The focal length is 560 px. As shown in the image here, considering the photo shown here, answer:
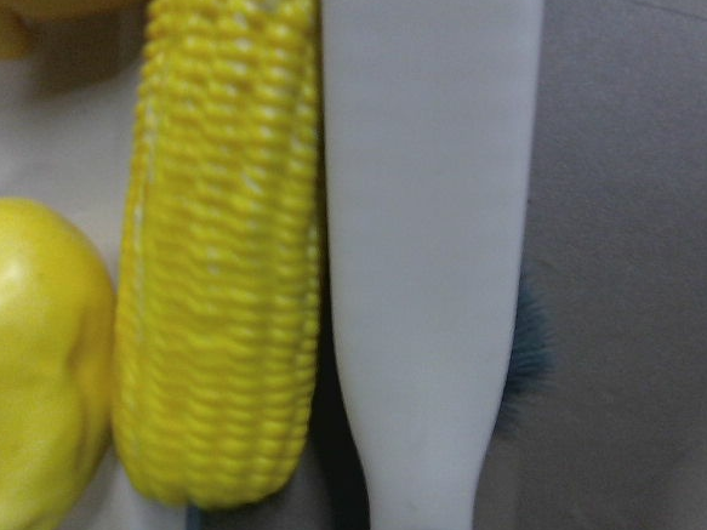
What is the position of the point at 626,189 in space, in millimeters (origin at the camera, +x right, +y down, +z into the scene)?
(77, -21, 157)

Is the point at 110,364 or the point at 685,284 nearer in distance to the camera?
the point at 110,364

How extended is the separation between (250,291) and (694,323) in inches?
4.86

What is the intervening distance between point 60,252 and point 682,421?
0.167 metres

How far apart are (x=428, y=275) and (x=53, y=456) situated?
0.090 metres

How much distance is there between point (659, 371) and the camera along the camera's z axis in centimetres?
15.6

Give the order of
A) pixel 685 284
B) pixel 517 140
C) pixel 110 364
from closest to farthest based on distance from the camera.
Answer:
1. pixel 517 140
2. pixel 110 364
3. pixel 685 284

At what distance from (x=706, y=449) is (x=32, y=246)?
0.591ft

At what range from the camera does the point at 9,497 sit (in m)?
0.119

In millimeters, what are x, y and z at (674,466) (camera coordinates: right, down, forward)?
(90, 57, 155)

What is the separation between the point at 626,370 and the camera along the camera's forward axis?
0.157 m

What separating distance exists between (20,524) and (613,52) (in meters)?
0.190

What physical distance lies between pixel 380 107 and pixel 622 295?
99mm

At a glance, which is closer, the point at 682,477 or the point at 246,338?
the point at 246,338

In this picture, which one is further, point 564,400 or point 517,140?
point 564,400

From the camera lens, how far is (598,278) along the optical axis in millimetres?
158

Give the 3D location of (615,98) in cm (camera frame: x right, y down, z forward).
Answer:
(7.4, -4.7, 15.7)

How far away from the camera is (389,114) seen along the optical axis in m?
0.099

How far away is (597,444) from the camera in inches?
6.23

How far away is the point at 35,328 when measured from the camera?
0.389ft

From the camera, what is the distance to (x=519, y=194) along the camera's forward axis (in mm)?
104

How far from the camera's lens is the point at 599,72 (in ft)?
0.519

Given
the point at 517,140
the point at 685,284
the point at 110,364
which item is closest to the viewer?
the point at 517,140
